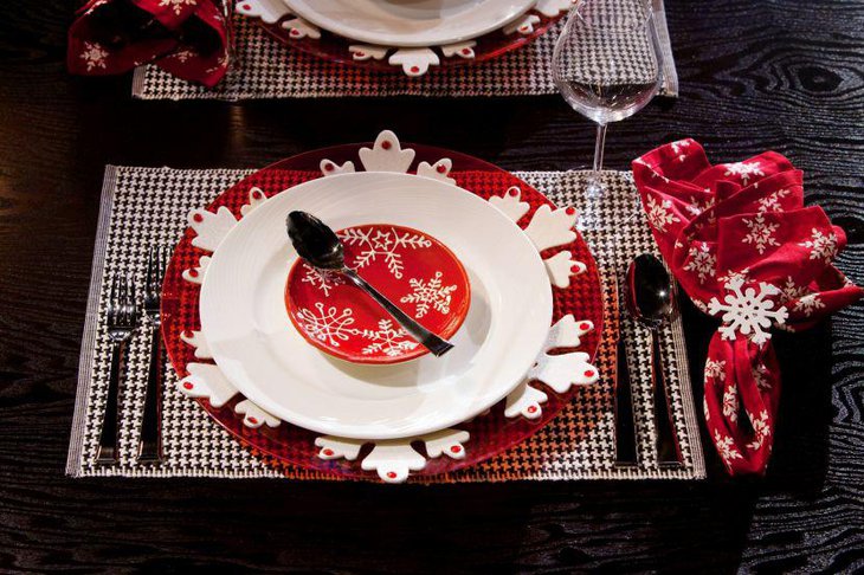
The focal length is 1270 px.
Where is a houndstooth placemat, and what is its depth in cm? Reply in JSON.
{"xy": [223, 456], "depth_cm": 95.5}
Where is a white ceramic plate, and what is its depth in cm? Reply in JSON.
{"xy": [375, 388], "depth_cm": 92.0}
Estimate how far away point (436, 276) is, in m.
0.958
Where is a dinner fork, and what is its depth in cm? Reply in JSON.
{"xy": [155, 360], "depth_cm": 98.5}
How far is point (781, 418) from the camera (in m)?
0.995
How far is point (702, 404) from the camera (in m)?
0.991
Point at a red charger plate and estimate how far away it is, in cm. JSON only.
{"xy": [301, 440], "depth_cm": 90.8}
